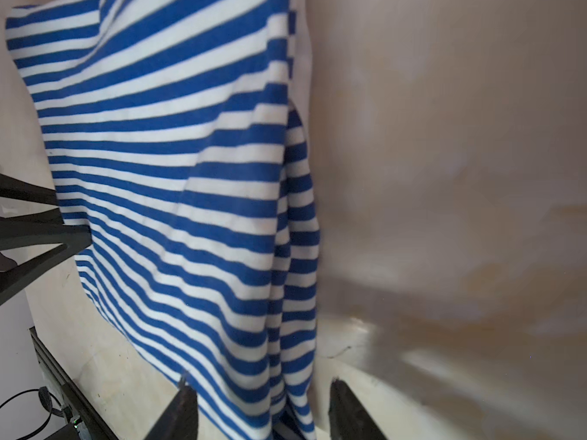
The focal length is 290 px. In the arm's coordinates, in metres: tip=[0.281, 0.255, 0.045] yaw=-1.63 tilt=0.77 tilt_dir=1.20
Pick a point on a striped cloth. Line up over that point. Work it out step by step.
Striped cloth: at (157, 71)
Going straight down, the gripper lands at: (260, 399)
Offset right in the picture ≈ -0.049 m
Offset up in the picture ≈ 0.098 m
Picture right, in the arm's axes = (cos(yaw), sin(yaw)) = (cos(-1.63), sin(-1.63)) = (-0.059, -0.998)
Picture up, in the arm's axes = (-sin(yaw), cos(yaw)) = (0.998, -0.059)
Move = offset right · picture right + offset up · picture up = -0.049 · (-0.059, -0.998) + 0.098 · (0.998, -0.059) = (0.101, 0.043) m
Target = tip + move = (0.281, 0.255) + (0.101, 0.043) = (0.382, 0.298) m
Distance to move = √(0.101² + 0.043²) = 0.110 m
Lined up before moving (within 0.02 m)? 0.110 ≥ 0.02, so no
